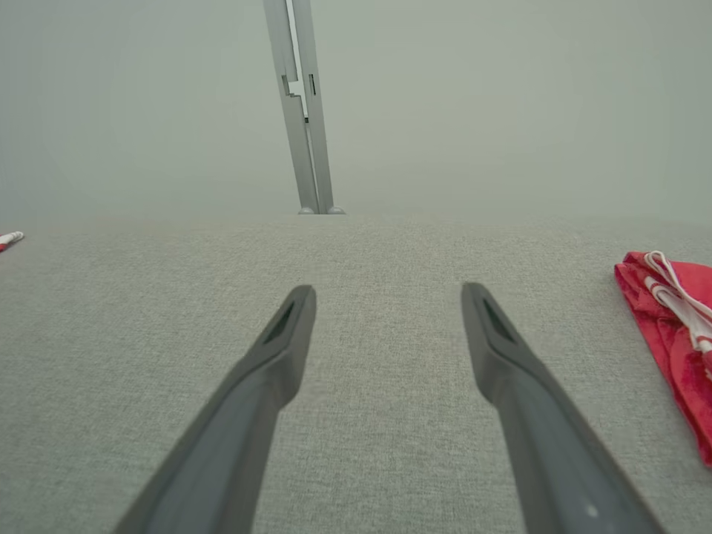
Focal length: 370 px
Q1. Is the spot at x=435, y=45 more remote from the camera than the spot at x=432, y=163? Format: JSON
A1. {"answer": false}

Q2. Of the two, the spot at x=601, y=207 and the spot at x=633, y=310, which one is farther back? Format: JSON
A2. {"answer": "spot at x=601, y=207"}

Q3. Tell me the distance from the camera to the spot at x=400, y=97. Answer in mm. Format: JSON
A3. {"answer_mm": 667}

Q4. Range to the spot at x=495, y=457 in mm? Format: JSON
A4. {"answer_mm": 182}

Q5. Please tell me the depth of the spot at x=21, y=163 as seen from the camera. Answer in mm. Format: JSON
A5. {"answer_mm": 852}

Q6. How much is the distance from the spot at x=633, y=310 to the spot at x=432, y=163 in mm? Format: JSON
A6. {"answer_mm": 527}

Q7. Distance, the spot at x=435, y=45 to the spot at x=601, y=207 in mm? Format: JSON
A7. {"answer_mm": 463}

